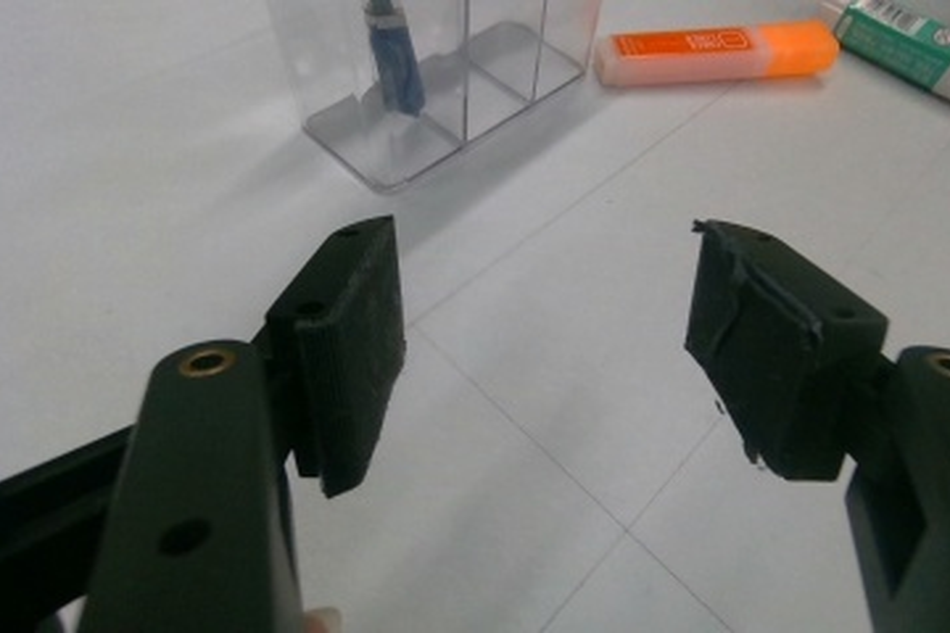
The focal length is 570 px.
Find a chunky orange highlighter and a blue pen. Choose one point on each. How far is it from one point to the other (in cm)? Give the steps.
Chunky orange highlighter: pixel (787, 48), depth ~ 26.8 cm
Blue pen: pixel (391, 38), depth ~ 17.7 cm
Gap in the image plane ~ 17.2 cm
Depth gap = 26.8 - 17.7 = 9.1 cm
Distance = sqrt(gap in the image plane**2 + depth gap**2) = sqrt(17.2**2 + 9.1**2) = 19.5 cm
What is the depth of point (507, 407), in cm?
17.8
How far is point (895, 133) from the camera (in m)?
0.267
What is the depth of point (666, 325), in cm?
19.8
